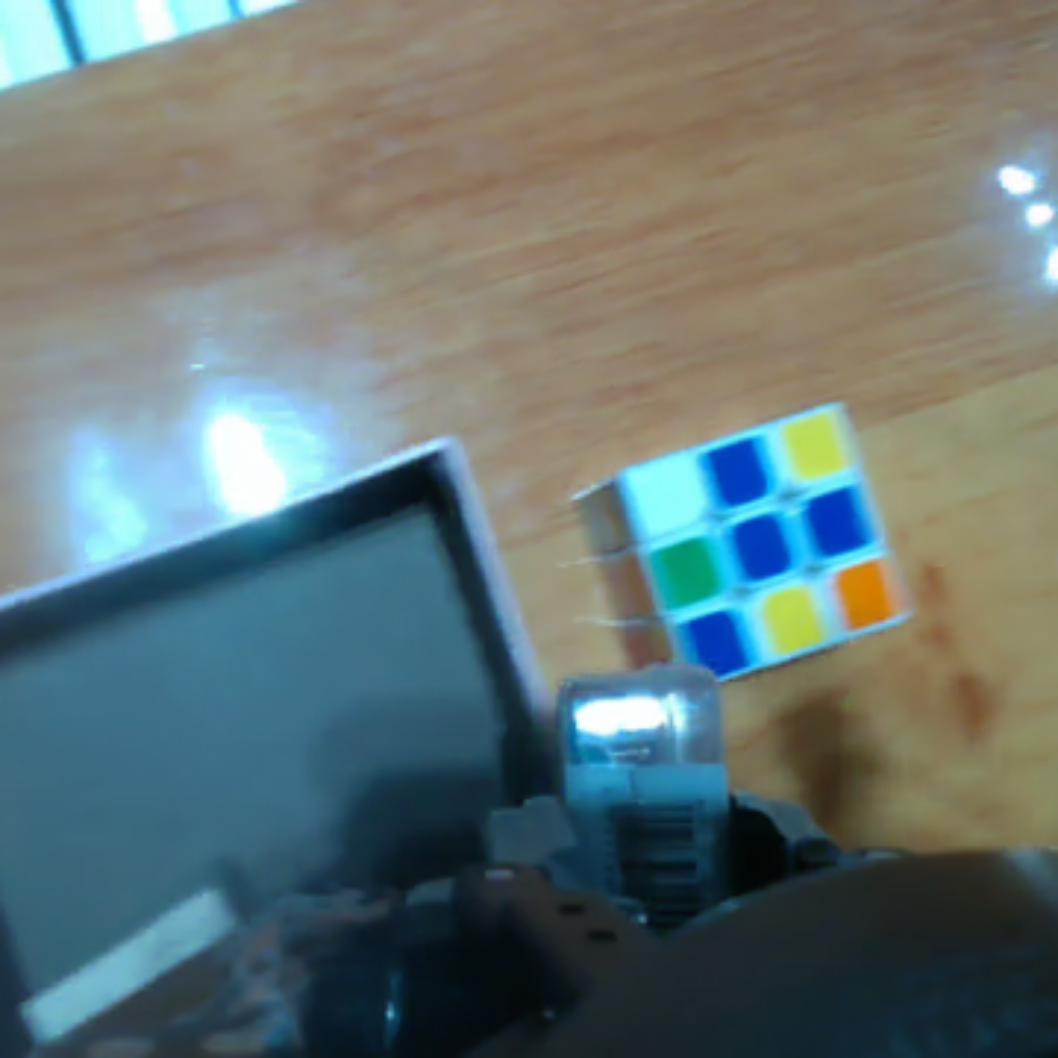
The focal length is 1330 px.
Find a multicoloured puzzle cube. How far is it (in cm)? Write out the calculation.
Pixel: (733, 527)
Endpoints: (707, 445), (778, 663)
Apparent size = √((778 − 707)² + (663 − 445)²) = 229 px
True size ≈ 5.4 cm
Distance = focal length × true size ÷ apparent size = 1330 × 5.4 ÷ 229 = 31.4 cm
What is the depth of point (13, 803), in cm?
35.3
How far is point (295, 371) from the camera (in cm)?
36.8
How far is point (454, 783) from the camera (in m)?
0.363
